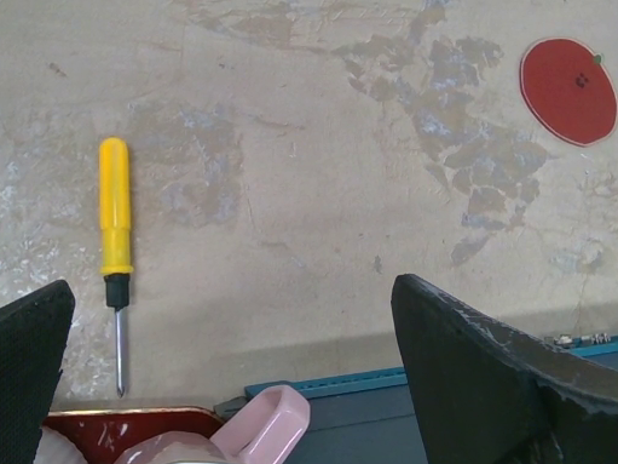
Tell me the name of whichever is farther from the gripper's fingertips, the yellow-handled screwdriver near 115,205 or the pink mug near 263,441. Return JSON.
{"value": "yellow-handled screwdriver"}
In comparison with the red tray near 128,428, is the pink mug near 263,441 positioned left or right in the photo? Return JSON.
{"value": "right"}
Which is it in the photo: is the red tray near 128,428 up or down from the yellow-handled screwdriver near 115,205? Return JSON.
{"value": "down"}
